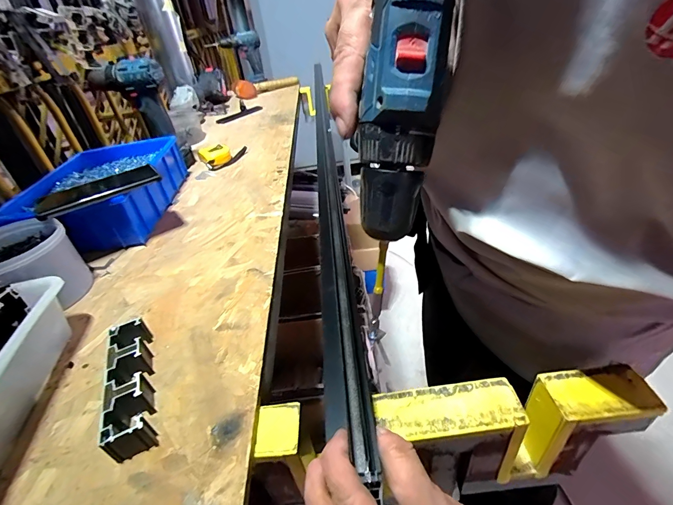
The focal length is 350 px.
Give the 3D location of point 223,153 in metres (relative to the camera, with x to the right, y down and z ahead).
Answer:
(-0.261, -0.229, 0.805)

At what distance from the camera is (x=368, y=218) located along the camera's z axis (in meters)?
0.23

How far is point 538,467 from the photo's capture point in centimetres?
33.0

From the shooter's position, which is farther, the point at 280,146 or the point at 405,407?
the point at 280,146

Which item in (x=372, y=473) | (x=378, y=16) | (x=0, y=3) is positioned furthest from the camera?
(x=0, y=3)

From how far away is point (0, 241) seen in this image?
45.9cm

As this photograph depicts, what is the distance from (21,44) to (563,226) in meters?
1.01

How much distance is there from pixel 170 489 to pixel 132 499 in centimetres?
2.8

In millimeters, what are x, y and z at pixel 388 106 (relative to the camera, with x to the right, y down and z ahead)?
(29, -80, 192)

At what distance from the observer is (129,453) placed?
11.13 inches

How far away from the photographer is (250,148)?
0.85m

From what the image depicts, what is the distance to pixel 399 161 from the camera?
0.20m

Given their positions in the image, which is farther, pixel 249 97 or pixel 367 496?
pixel 249 97

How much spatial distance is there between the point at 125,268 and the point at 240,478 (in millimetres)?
370

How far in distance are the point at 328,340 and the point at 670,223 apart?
0.25 m

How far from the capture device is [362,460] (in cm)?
22.7

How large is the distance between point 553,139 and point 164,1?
1.33 m

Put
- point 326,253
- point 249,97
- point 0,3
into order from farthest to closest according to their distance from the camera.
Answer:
point 249,97 > point 0,3 > point 326,253

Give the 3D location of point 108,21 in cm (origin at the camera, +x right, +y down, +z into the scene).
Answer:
(-71.0, -72.2, 108.8)

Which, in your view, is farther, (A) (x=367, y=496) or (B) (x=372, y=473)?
(B) (x=372, y=473)

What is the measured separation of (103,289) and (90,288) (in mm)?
18

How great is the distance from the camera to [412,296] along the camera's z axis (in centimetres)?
158.7

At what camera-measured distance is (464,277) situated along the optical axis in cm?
40.9
